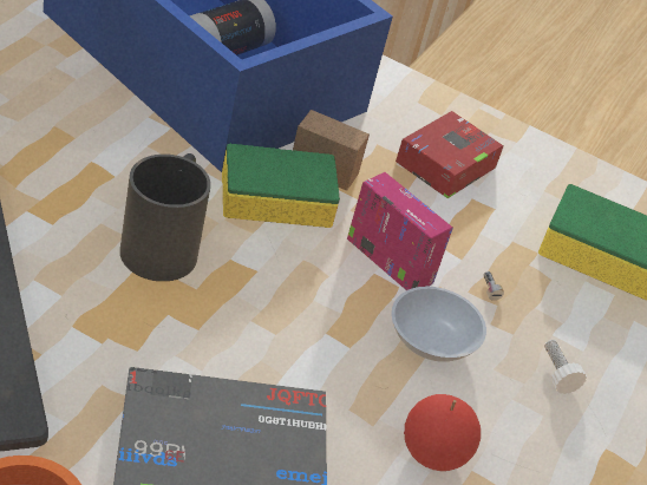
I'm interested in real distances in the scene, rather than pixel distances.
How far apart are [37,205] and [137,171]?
119mm

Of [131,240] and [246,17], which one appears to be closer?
[131,240]

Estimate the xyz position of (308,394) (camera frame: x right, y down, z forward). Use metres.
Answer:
(-0.012, 0.123, 1.090)

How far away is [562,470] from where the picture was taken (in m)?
1.11

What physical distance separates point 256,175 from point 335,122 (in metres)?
0.11

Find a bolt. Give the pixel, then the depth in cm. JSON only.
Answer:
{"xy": [566, 371], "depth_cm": 115.4}

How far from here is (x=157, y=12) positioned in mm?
1283

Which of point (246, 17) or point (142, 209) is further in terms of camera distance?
point (246, 17)

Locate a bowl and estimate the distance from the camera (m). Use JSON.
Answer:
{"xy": [438, 323], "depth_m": 1.199}

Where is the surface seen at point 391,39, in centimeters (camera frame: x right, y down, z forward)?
(14.1, -42.1, 280.4)

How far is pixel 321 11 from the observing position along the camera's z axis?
4.580 feet

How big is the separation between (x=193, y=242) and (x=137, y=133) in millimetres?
201

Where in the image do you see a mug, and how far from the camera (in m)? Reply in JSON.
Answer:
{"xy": [159, 227], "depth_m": 1.133}

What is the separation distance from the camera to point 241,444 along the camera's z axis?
1.04 m

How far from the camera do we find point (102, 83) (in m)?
1.37

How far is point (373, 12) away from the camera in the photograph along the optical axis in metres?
1.34

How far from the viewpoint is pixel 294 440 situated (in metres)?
1.05

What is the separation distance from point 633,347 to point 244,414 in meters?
0.39

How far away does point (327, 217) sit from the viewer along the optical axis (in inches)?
49.60

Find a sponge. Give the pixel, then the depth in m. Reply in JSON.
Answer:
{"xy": [608, 242], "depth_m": 1.272}
